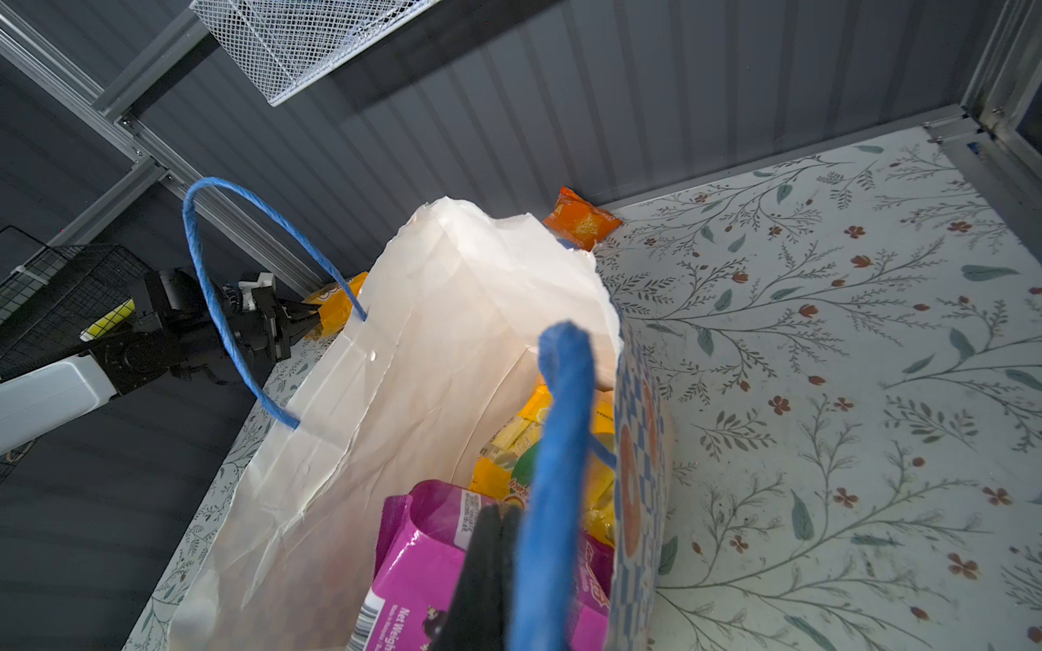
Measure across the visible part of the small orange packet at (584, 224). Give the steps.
True size ≈ 9.2 cm
Endpoints: (555, 207), (606, 237)
Apparent size = √((606 - 555)² + (237 - 207)²) = 59 px
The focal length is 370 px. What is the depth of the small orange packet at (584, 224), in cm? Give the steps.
Distance from the camera = focal length × true size / apparent size = 370 × 9.2 / 59 = 57.7 cm
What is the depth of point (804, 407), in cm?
33.3
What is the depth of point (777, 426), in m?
0.335
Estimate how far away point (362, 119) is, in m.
0.589
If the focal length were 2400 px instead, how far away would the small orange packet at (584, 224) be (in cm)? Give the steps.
Distance from the camera = focal length × true size / apparent size = 2400 × 9.2 / 59 = 374.2 cm
